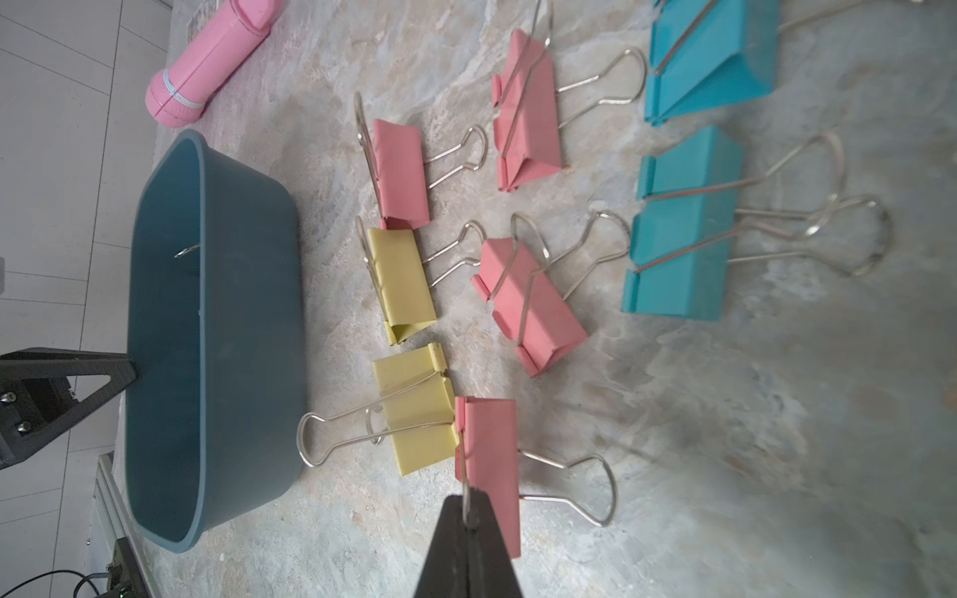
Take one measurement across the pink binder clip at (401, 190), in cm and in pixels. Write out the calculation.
True size ≈ 5.4 cm
Opposite edges: (391, 229), (419, 130)
Apparent size = √((419 − 391)² + (229 − 130)²) = 103 px
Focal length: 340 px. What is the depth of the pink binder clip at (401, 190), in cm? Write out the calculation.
Distance = focal length × true size / apparent size = 340 × 5.4 / 103 = 17.8 cm
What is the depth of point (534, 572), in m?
0.14
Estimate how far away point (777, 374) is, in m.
0.10
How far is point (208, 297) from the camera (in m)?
0.18
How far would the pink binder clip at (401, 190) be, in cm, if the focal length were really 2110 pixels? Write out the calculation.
Distance = focal length × true size / apparent size = 2110 × 5.4 / 103 = 110.6 cm
